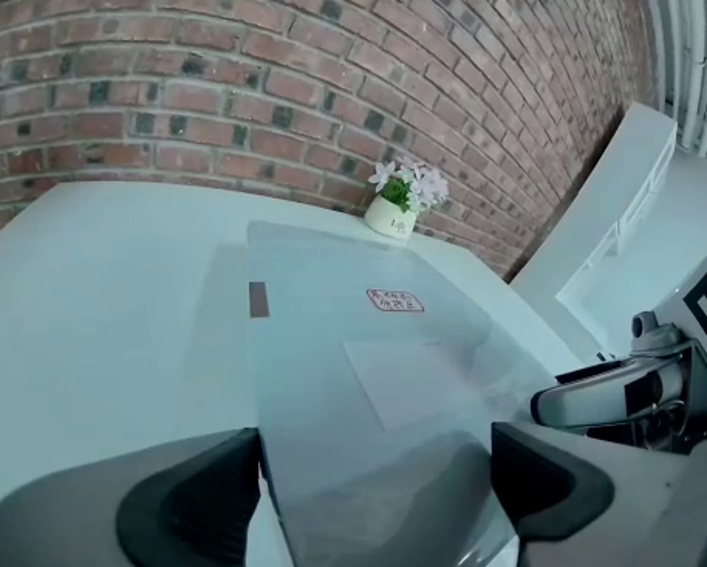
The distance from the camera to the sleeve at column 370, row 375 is 4 inches.
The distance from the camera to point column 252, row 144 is 17 inches.
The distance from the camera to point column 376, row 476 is 2 inches.
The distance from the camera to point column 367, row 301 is 5 inches.
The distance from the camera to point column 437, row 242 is 29 inches.
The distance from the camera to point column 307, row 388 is 3 inches.
